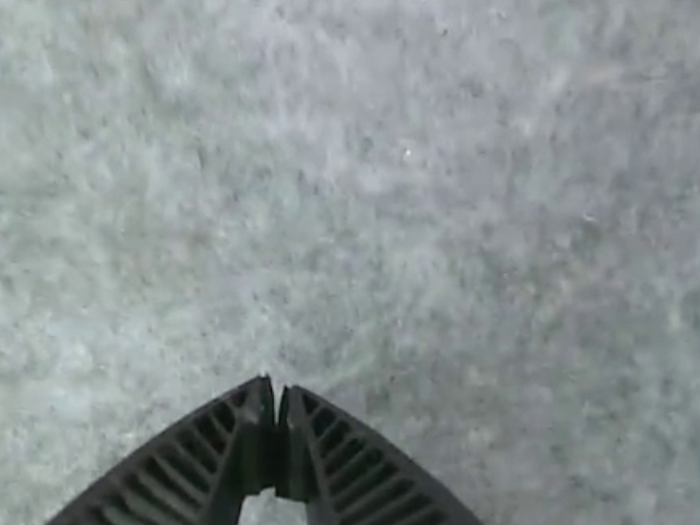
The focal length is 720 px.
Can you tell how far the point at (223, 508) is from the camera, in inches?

4.0 in

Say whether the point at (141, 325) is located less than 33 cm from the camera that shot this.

yes

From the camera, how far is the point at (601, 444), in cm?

13.2 cm

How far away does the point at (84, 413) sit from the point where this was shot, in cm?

13.3 cm

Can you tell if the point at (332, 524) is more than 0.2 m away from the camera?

no

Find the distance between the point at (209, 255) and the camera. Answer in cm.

13.7 cm

